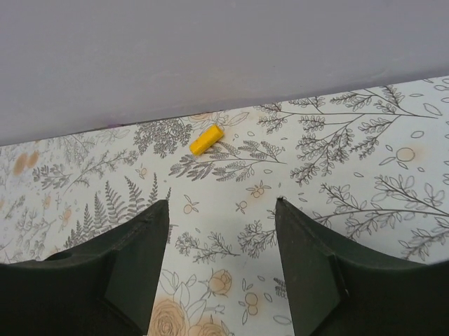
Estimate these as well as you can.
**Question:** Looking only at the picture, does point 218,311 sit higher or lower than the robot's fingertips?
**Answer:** lower

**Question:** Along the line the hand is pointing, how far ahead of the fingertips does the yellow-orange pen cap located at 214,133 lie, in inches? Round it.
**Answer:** 4 in

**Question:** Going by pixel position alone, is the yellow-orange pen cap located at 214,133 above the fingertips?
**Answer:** yes

